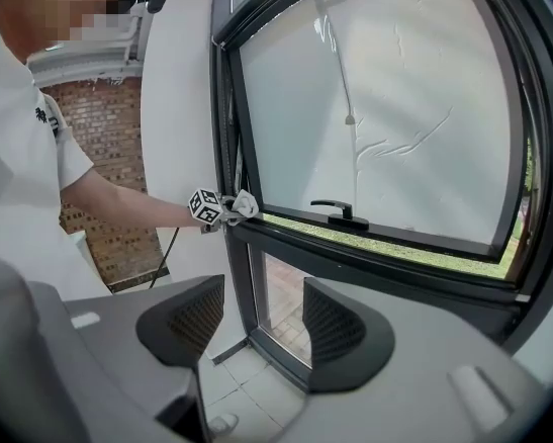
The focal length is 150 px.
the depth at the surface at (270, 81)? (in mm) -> 368 mm
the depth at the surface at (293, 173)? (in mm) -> 455 mm
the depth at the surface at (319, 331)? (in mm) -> 92 mm
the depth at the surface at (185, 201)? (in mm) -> 458 mm
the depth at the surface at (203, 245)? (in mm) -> 537 mm
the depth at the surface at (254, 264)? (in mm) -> 675 mm
